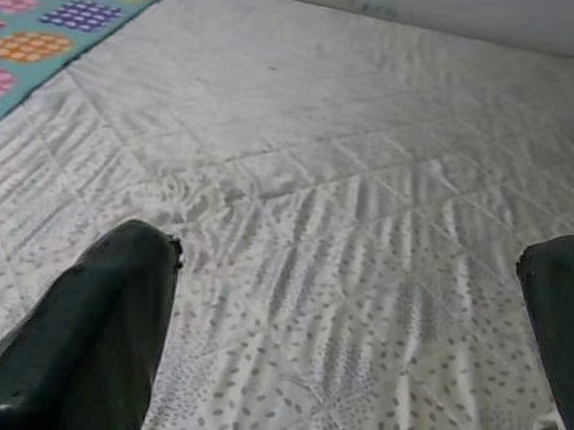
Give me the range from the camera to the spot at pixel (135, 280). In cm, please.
7.7
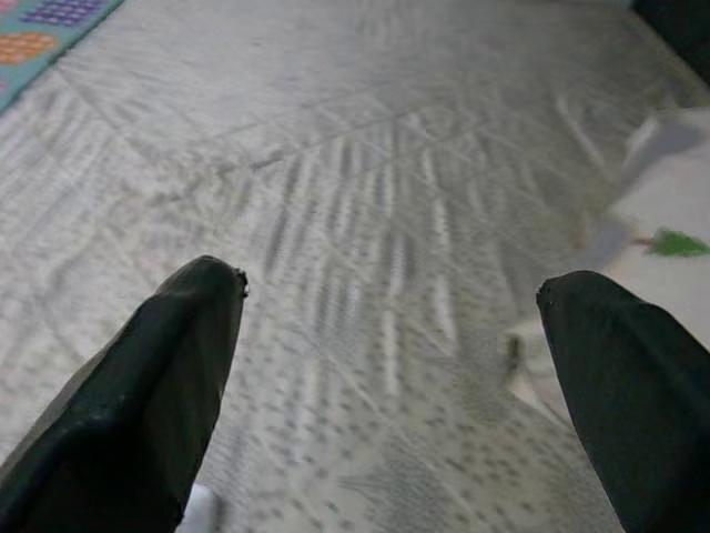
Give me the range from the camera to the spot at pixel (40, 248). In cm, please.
51.7
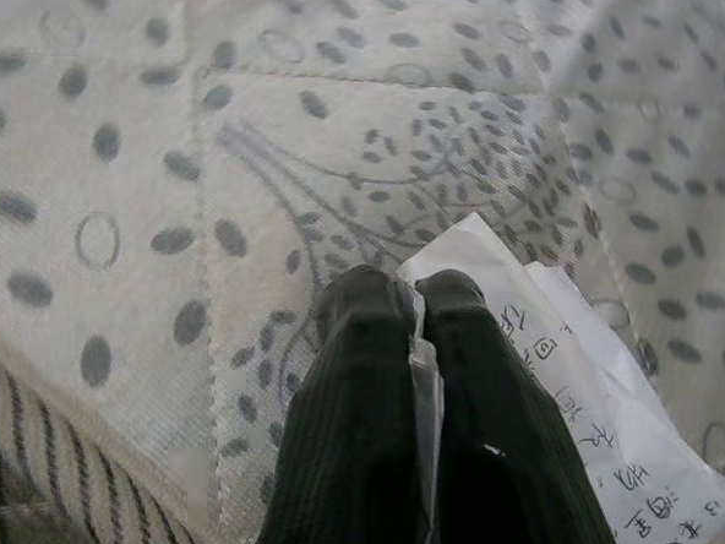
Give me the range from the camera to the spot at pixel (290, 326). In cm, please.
9.4
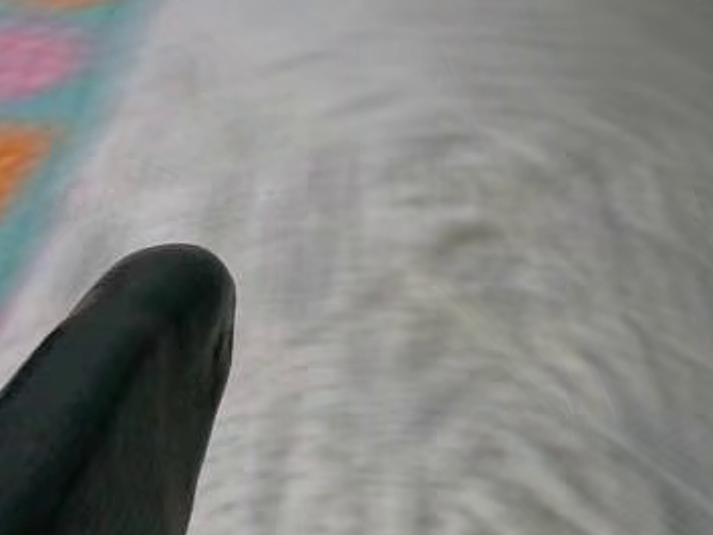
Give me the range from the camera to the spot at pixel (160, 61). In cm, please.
76.9
